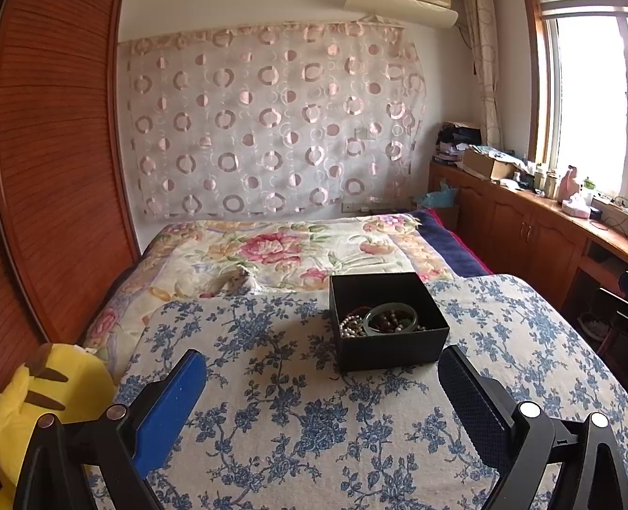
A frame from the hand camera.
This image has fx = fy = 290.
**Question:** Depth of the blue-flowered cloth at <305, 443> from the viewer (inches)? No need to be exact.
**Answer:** 9

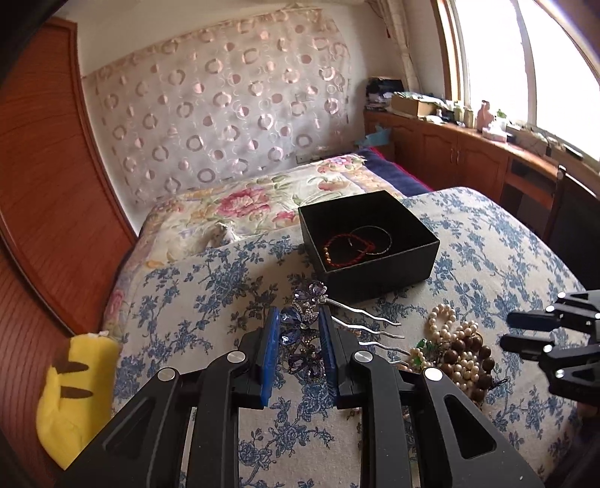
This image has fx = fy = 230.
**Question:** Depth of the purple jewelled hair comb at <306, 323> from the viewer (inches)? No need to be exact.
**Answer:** 5

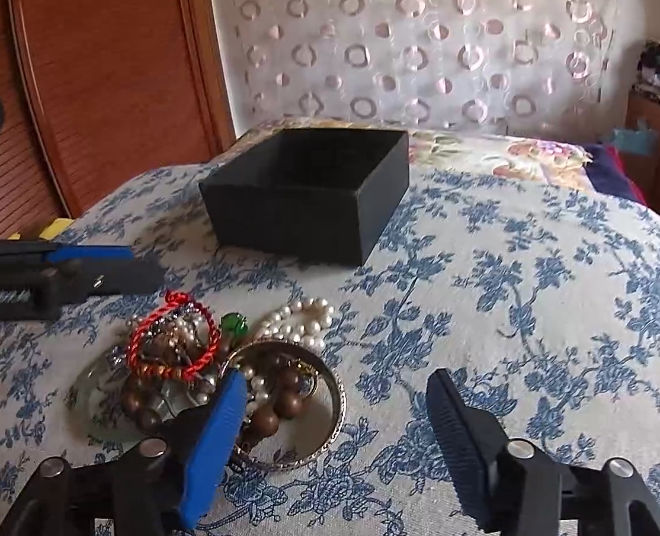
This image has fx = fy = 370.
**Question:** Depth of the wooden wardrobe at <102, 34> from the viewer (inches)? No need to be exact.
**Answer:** 30

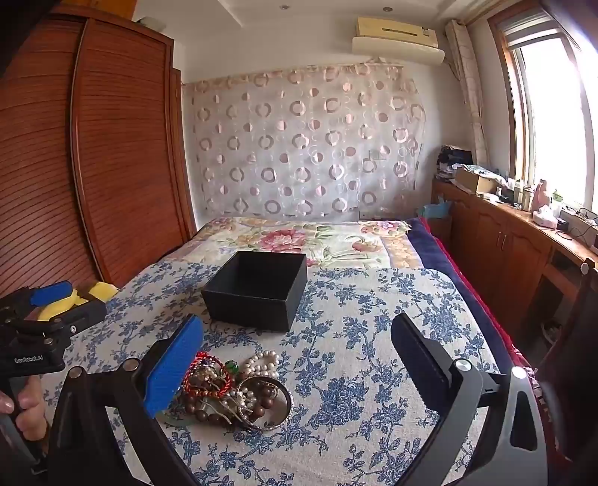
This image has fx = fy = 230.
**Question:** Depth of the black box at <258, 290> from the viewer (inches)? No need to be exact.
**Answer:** 15

